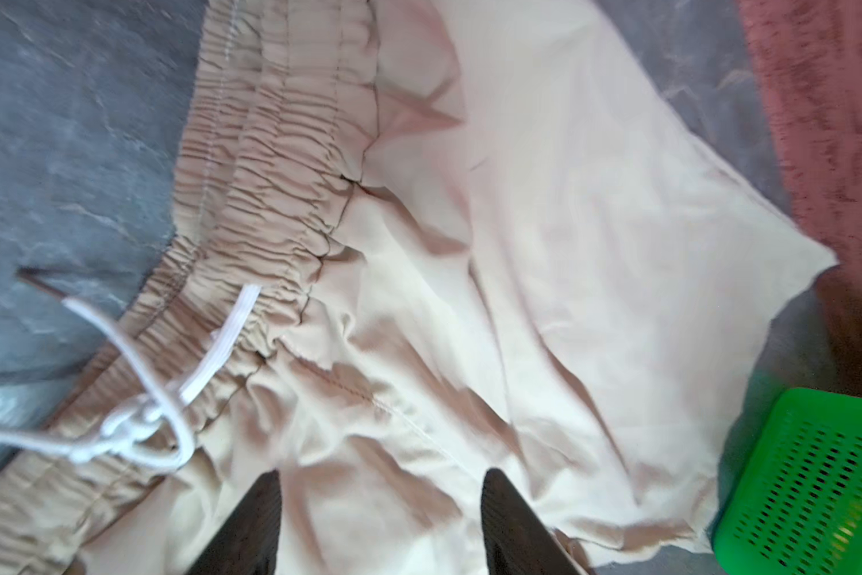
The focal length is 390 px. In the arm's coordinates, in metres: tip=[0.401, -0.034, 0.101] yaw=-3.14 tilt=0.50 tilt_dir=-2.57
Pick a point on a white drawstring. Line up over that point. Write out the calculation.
White drawstring: at (130, 423)
Spot straight below the gripper: (301, 367)
Error right in the image ≈ -0.060 m
Error up in the image ≈ -0.006 m
Image right, in the arm's axes = (cos(yaw), sin(yaw)) = (cos(-3.14), sin(-3.14)) = (-1.000, -0.002)
Image up, in the arm's axes = (-sin(yaw), cos(yaw)) = (0.002, -1.000)
Move = error right × image right + error up × image up = -0.060 × (-1.000, -0.002) + (-0.006) × (0.002, -1.000) = (0.060, 0.006) m
New position = tip + move = (0.401, -0.034) + (0.060, 0.006) = (0.461, -0.028) m
Distance to move = √(0.060² + 0.006²) = 0.060 m
Lined up already (within 0.02 m)? 0.060 ≥ 0.02, so no
